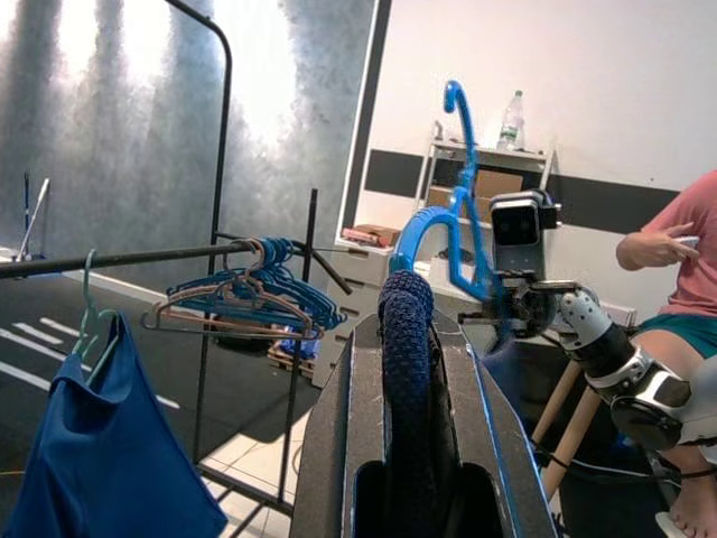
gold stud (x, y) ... gold stud not visible
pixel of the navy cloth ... (x=409, y=382)
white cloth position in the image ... white cloth not found
